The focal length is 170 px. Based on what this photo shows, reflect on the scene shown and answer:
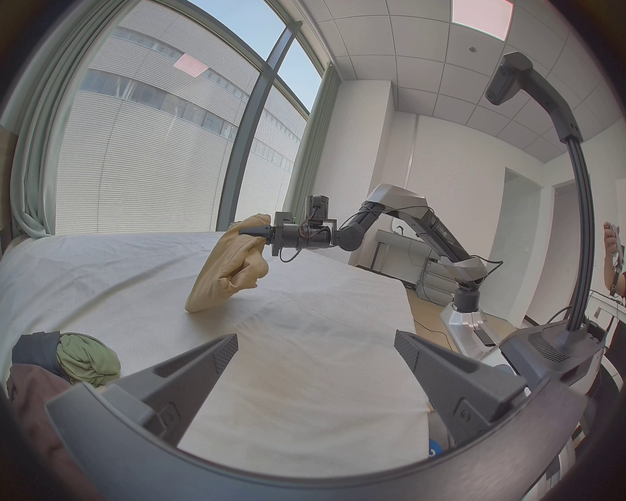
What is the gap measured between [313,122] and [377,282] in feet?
6.62

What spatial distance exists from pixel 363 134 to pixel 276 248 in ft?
7.65

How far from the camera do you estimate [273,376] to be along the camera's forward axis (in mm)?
270

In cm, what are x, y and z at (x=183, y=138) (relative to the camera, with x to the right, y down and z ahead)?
(-94.4, -81.8, 90.0)

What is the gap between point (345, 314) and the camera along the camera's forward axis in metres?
0.56

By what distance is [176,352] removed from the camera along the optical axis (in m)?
0.24

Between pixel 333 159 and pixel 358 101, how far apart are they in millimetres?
1004

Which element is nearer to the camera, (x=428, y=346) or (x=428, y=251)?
(x=428, y=346)

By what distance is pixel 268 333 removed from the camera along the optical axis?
38.2 centimetres

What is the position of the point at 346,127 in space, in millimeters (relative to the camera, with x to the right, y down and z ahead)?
(481, -1718, 2003)

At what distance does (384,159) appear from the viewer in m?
2.42

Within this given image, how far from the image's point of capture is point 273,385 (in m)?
0.25

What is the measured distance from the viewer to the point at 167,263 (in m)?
0.53

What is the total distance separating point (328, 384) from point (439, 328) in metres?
1.77

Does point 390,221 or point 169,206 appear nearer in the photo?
point 169,206

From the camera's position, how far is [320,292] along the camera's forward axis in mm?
675

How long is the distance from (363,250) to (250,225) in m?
2.54

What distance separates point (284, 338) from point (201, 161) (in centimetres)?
143.2

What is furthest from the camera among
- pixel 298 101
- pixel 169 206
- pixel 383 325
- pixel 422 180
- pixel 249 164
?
pixel 422 180

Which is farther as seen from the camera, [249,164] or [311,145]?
[311,145]

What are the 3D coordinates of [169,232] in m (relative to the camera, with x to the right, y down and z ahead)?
(-0.950, -0.119, 0.916)

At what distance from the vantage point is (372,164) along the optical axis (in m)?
1.96

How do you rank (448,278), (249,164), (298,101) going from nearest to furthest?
(249,164) → (298,101) → (448,278)
